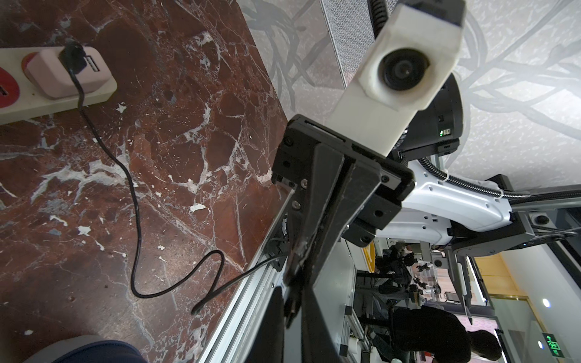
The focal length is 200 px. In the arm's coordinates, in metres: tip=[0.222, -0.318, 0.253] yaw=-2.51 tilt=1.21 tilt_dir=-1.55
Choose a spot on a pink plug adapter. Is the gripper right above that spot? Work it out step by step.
Pink plug adapter: at (97, 73)
Going straight down, the gripper lands at: (98, 283)
Gap right in the image: about -0.073 m
Gap up in the image: about 0.163 m
Image right, in the arm's axes = (cos(yaw), sin(yaw)) = (cos(-2.51), sin(-2.51)) = (-0.807, -0.590)
Image up, in the arm's axes = (-sin(yaw), cos(yaw)) = (0.590, -0.807)
Move = gap right * image right + gap up * image up = -0.073 * (-0.807, -0.590) + 0.163 * (0.590, -0.807) = (0.155, -0.088) m
New position = tip + move = (0.222, -0.318) + (0.155, -0.088) = (0.377, -0.406) m
Distance to move = sqrt(0.155^2 + (-0.088)^2) = 0.178 m
Lined up (within 0.02 m)? 0.178 >= 0.02, so no
